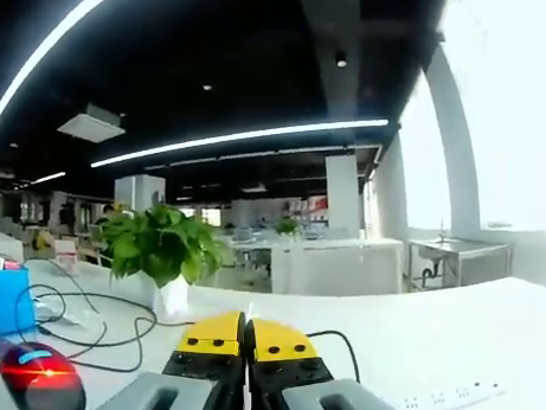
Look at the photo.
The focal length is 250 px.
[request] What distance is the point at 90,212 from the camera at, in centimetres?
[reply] 433.5 centimetres
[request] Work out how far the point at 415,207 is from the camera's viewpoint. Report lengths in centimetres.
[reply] 321.4 centimetres
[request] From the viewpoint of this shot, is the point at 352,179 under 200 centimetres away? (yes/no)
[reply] no
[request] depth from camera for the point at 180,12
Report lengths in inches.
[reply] 61.7 inches
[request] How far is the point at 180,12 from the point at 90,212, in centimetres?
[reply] 455.3 centimetres
